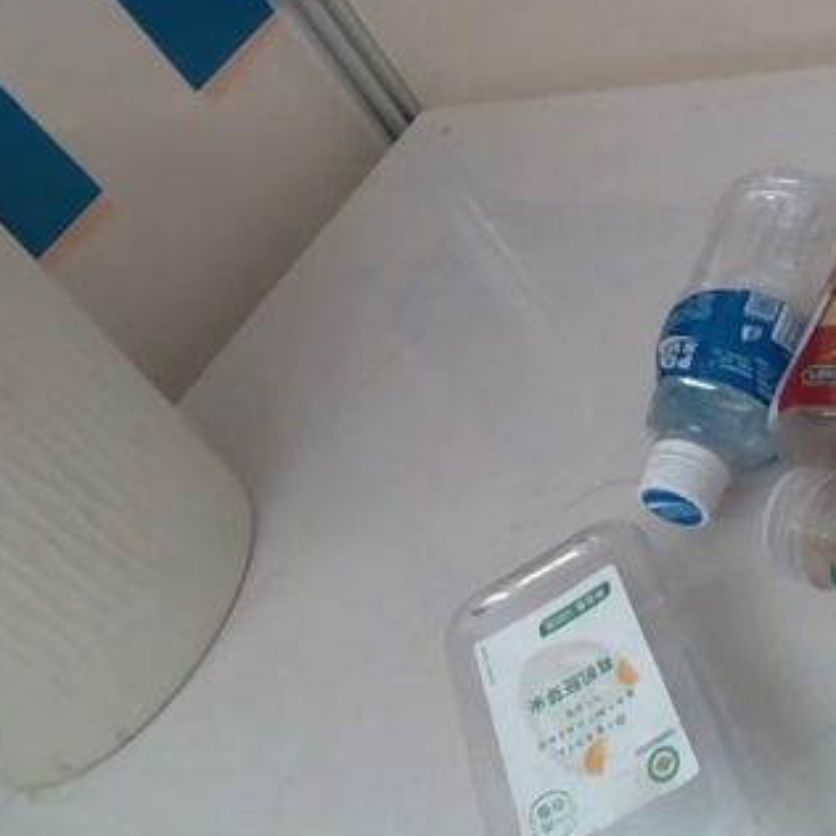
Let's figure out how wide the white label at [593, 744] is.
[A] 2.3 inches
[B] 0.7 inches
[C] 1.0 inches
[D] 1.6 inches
A
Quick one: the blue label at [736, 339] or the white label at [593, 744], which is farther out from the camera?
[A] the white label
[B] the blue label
B
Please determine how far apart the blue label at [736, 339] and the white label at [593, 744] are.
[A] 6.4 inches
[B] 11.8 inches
A
